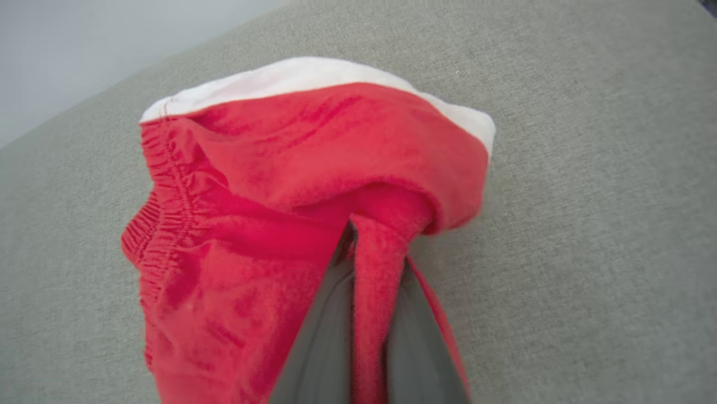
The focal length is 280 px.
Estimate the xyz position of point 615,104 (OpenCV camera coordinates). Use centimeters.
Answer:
(13.3, -5.0, 13.8)

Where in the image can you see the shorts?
(313, 146)

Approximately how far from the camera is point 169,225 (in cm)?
14.6

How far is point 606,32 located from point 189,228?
257 millimetres

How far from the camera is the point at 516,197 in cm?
13.2

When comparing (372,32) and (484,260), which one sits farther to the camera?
(372,32)

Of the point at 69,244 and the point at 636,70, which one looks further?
the point at 69,244

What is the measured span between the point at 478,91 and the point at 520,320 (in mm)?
117

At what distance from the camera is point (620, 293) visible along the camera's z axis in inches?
4.49

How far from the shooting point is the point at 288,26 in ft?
0.651

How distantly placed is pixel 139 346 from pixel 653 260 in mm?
255

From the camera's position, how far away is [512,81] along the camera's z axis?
0.150 metres

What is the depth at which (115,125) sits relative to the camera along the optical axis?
203mm

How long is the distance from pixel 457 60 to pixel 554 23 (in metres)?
0.062

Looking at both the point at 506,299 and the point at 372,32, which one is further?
the point at 372,32

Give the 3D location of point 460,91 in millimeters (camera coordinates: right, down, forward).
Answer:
(57, -61, 154)

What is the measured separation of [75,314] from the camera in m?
0.158

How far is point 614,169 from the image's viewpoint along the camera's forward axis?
0.128m
